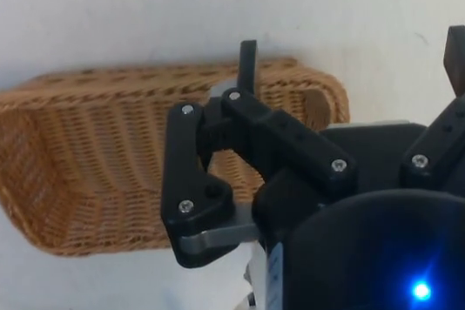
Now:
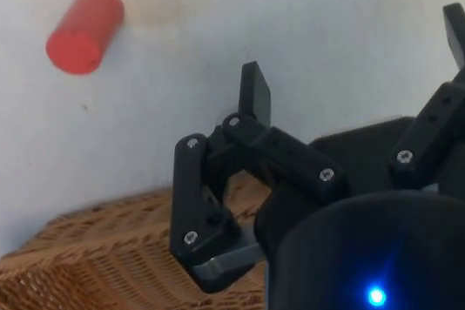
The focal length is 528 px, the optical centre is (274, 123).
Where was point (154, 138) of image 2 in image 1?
[164, 7]
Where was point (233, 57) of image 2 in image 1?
out of view
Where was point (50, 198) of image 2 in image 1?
[41, 52]
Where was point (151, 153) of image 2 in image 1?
[156, 23]
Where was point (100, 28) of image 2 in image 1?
out of view
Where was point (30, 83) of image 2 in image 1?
out of view
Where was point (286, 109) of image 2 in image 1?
[294, 3]
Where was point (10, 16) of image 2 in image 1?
out of view
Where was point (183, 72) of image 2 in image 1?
out of view
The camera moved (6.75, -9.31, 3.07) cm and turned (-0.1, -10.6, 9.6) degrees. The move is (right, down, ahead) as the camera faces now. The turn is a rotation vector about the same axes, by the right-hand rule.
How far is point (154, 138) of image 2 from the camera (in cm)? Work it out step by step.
Same point in image 1: (164, 7)
Lens distortion: small
Corrected for the turn = (164, 7) rotated by (0.1, 10.6, -9.6) degrees = (245, 20)
Shift in y = 20 - 138 = -118 px
Pixels from centre = 20 - 123 = -103 px
Depth = (focal length * move down - pixels from centre * move ahead) / shift = (528 * (-9.31) - (-103) * 3.07) / (-118) = (-4915.68 - (-316.21)) / (-118) = -4599.47 / (-118) = 39.0 cm
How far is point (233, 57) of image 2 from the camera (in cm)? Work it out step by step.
Same point in image 1: out of view, so can't triangulate
Depth: about 35.4 cm
